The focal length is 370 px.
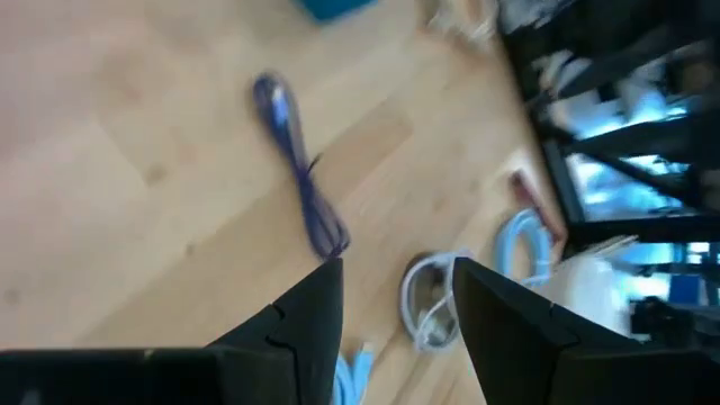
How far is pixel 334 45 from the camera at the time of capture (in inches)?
13.36

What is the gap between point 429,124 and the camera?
0.429m

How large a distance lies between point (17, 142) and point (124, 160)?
0.155ft

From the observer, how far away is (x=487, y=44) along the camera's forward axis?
1.780 feet

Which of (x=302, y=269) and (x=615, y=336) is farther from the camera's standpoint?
(x=302, y=269)

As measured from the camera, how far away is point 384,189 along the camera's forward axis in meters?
0.370

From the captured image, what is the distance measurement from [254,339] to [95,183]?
0.669 feet

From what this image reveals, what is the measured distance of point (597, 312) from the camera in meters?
0.280

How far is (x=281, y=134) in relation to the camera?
11.29 inches

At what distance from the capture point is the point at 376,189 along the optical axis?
0.362m

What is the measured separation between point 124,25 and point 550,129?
613 millimetres

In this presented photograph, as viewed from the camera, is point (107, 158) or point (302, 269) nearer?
point (107, 158)

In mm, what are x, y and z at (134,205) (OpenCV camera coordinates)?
(-139, -1, 220)

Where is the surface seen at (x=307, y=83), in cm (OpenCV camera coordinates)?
(-4.8, -10.6, 31.5)

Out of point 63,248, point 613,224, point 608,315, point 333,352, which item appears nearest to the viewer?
point 333,352

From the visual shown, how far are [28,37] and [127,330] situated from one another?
170mm

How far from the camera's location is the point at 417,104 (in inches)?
16.48

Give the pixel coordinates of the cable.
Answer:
(298, 181)
